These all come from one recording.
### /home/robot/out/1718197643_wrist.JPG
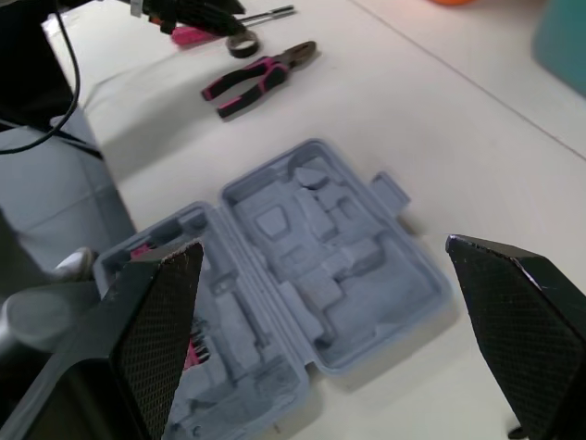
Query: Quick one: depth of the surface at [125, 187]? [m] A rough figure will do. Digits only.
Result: 0.40
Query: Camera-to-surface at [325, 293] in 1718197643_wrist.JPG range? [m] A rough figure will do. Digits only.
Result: 0.30
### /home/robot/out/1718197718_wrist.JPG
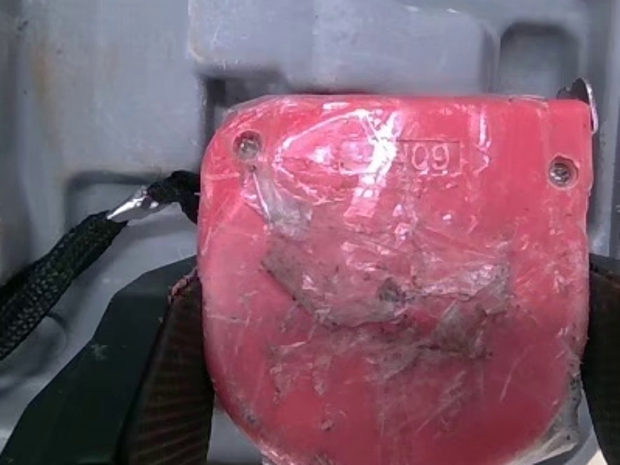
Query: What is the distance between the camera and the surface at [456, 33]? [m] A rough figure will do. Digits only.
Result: 0.10
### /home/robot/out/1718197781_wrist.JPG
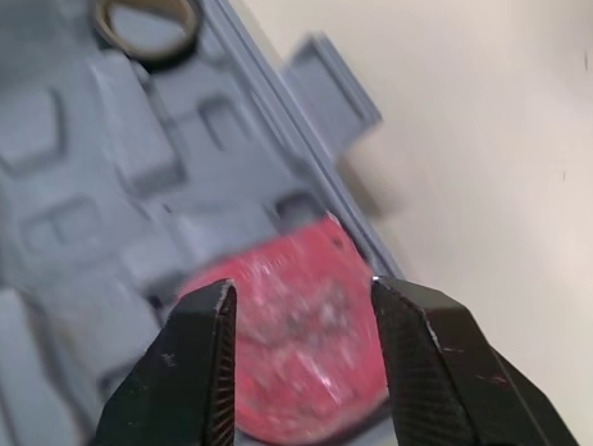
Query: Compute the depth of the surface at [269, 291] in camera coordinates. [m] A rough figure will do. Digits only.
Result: 0.15
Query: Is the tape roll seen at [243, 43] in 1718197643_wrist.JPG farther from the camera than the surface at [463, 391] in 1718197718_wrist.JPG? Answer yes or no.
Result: yes
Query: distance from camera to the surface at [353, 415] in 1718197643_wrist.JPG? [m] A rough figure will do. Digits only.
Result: 0.26
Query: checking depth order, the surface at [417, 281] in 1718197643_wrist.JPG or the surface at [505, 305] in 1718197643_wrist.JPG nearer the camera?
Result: surface at [505, 305] in 1718197643_wrist.JPG
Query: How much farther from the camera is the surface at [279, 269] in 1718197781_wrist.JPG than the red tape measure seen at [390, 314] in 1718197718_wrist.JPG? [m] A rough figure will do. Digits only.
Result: 0.07
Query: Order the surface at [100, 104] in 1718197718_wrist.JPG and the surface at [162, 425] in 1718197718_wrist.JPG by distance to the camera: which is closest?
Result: surface at [162, 425] in 1718197718_wrist.JPG
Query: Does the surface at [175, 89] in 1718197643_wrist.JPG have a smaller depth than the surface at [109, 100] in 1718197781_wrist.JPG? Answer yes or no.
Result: no
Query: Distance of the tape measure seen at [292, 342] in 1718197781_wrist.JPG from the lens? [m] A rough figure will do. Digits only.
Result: 0.14
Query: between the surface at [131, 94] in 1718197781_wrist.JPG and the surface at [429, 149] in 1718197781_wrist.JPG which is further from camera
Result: surface at [429, 149] in 1718197781_wrist.JPG
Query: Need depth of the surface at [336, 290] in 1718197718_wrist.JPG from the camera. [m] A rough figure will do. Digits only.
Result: 0.08
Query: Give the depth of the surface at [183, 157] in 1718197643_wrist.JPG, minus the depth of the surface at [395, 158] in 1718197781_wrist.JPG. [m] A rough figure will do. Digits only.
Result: 0.21
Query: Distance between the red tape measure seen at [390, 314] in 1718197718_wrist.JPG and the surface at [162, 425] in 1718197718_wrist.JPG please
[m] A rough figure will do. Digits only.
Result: 0.03
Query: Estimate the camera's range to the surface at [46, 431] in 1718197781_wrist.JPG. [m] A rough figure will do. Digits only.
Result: 0.13
